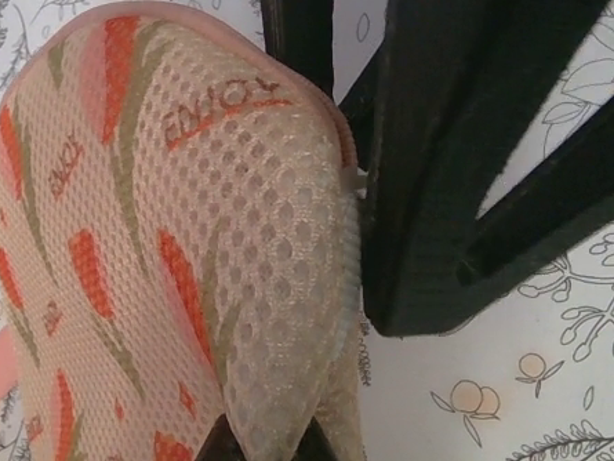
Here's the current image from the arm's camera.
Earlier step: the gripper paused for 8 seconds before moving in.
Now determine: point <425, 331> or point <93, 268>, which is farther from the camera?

point <93, 268>

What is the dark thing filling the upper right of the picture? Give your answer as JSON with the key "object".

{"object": "part of a black robot gripper"}

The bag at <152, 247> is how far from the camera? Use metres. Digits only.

0.103

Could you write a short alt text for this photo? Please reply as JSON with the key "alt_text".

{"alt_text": "Close-up of a pale mesh item with orange and olive markings beside black gripper parts, over a surface with botanical line drawings"}

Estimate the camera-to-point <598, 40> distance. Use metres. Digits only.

0.191

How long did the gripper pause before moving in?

8 seconds

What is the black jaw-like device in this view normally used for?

Gripping and picking up objects

